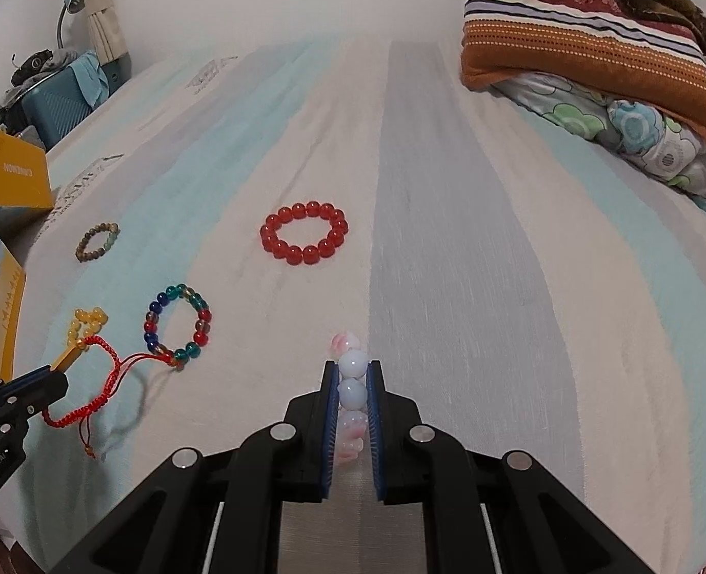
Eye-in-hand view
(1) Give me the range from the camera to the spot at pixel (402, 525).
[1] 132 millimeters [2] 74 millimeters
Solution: 1
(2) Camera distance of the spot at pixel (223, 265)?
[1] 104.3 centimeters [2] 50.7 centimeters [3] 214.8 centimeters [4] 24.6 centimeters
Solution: 4
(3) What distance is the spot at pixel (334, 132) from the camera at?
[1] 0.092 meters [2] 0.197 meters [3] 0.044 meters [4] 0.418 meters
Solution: 4
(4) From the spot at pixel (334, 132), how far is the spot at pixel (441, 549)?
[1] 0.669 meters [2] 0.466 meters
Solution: 2
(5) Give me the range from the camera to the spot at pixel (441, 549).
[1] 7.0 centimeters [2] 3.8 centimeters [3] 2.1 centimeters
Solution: 2
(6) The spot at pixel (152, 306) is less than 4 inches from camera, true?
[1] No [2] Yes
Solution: 1
